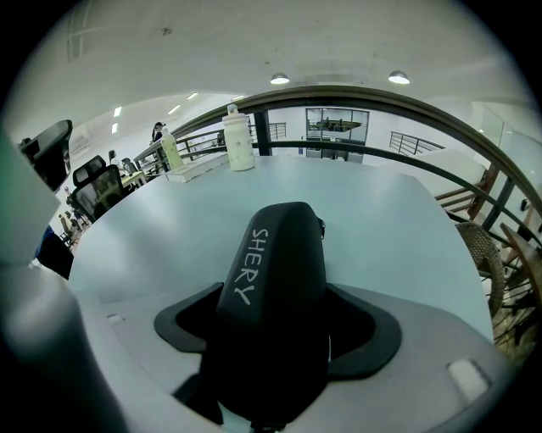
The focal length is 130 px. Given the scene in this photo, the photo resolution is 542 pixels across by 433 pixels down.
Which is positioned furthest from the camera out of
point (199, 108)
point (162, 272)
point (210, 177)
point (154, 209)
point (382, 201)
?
point (199, 108)

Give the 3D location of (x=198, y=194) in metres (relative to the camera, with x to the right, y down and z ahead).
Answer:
(-0.183, -0.056, 0.297)

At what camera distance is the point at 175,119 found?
18.359 feet

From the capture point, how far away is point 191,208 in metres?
0.245

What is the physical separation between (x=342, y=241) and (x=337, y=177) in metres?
0.207

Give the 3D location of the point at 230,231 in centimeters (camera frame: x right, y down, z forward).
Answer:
(-5.6, 2.1, 17.2)

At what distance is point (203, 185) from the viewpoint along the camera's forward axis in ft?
1.133

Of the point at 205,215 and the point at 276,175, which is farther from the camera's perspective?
the point at 276,175

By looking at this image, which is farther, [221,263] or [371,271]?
[221,263]

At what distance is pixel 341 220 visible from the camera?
0.540 ft

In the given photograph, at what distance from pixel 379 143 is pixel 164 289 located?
8.355 metres

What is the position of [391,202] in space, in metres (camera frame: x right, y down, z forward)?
(0.221, -0.026, 0.185)

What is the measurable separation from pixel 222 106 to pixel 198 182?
1.634ft

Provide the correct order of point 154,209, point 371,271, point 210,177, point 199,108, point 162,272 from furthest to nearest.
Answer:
point 199,108 → point 210,177 → point 154,209 → point 162,272 → point 371,271

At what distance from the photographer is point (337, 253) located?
12.4 cm

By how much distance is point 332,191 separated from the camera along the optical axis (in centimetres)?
23.0

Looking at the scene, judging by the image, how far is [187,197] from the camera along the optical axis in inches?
11.58

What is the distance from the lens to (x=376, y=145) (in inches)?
202.34

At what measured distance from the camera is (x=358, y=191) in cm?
22.5

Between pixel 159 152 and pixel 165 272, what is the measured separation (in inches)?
66.58

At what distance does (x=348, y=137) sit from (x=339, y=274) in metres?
8.749

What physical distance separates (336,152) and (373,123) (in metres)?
2.784
